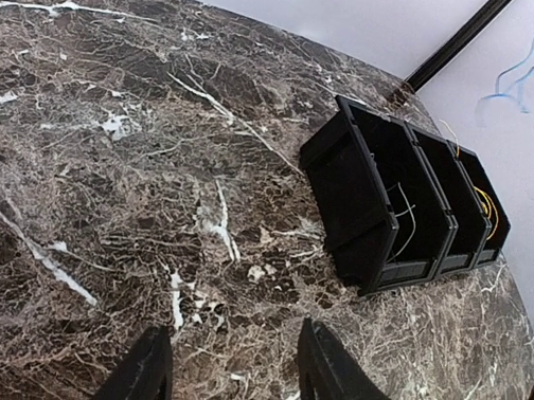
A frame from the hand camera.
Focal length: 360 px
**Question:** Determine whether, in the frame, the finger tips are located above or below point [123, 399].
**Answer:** above

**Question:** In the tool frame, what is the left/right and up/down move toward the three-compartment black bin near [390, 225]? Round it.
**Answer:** right by 5 inches, down by 3 inches

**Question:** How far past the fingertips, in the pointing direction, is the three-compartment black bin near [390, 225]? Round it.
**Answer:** 6 inches

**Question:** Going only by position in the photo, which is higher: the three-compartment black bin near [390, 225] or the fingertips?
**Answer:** the three-compartment black bin near [390, 225]

